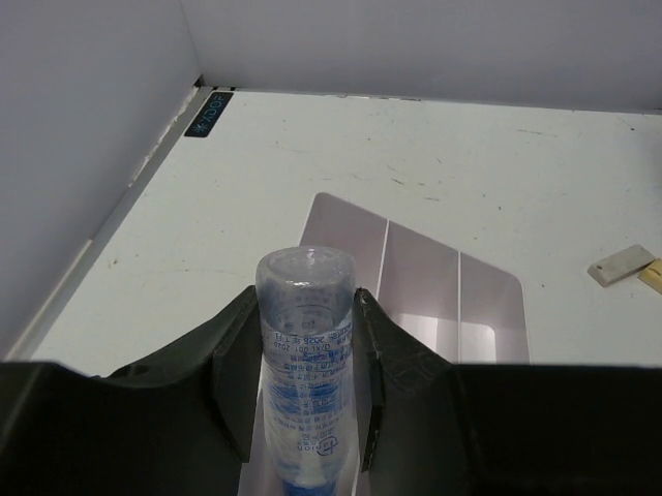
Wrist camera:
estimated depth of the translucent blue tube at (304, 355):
13.0 centimeters
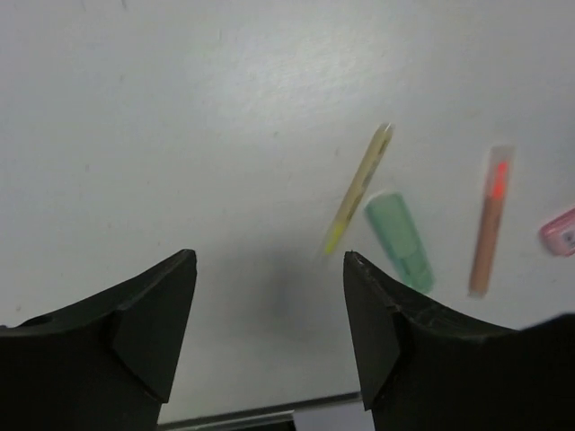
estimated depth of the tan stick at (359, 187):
26.3 centimeters
